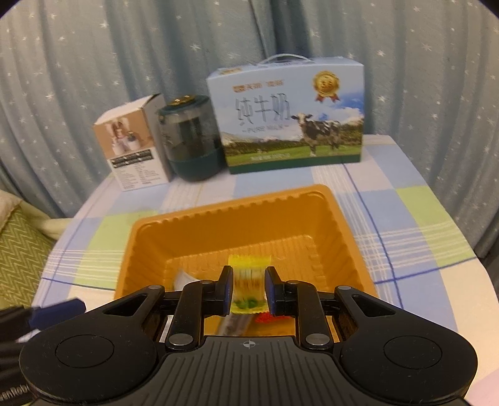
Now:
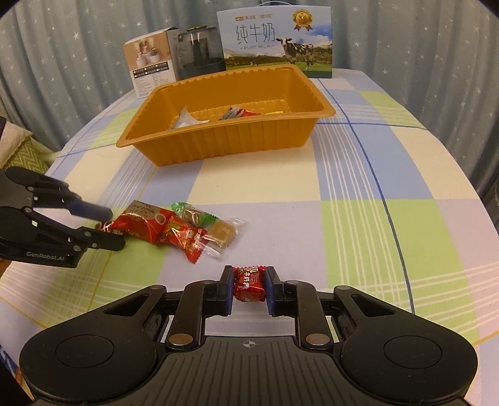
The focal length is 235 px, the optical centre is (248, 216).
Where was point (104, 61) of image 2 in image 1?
[85, 127]
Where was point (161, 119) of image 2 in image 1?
[151, 279]
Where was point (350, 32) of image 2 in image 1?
[374, 84]
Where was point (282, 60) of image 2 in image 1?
[299, 145]
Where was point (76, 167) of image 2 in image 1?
hidden
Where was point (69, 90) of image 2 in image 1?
[54, 154]
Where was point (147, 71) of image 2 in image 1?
[127, 160]
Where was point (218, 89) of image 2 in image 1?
[220, 228]
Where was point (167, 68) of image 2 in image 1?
[151, 157]
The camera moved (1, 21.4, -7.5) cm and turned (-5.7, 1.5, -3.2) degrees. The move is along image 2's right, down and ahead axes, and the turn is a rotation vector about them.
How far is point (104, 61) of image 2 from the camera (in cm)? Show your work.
In image 1: (85, 127)
Lens distortion: too large to triangulate
Depth ≈ 64.8 cm
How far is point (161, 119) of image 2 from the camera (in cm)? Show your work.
In image 1: (151, 279)
Lens distortion: too large to triangulate
Depth ≈ 36.1 cm
